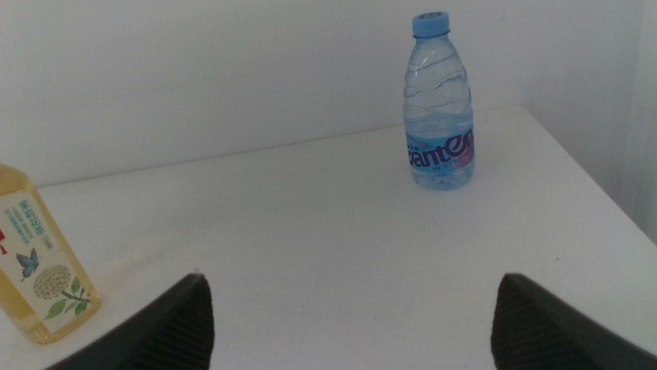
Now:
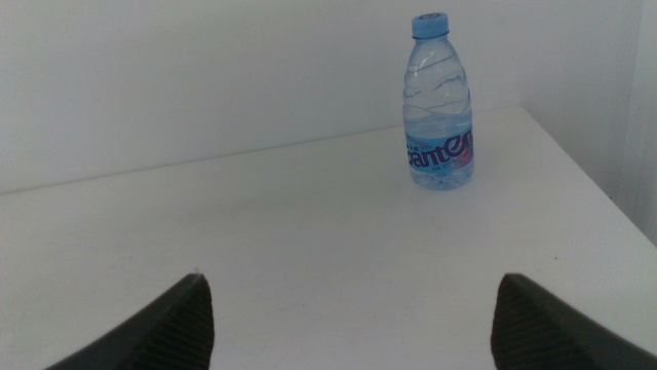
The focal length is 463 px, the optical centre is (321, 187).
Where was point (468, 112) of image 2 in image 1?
[469, 112]
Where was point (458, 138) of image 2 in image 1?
[459, 137]
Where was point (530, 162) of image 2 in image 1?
[531, 162]
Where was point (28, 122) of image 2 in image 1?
[28, 122]
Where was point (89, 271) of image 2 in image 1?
[89, 271]
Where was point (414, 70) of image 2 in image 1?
[414, 69]
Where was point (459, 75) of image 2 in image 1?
[460, 74]
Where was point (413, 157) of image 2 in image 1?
[413, 157]
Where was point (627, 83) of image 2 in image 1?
[628, 83]
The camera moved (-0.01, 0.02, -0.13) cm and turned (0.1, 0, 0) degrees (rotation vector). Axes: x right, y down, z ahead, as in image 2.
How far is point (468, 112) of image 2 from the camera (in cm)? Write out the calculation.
Match in image 1: (469, 112)
Lens distortion: small
Corrected for the turn = (469, 112) rotated by (-0.1, 0, 0) degrees = (469, 113)
Disparity in x = 469 - 468 = 1 px, too small to triangulate
Depth by eye ≈ 44.3 cm
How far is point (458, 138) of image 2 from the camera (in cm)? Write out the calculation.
Match in image 1: (459, 137)
Lens distortion: small
Corrected for the turn = (459, 137) rotated by (-0.1, 0, 0) degrees = (459, 138)
Disparity in x = 459 - 458 = 1 px, too small to triangulate
Depth by eye ≈ 44.1 cm
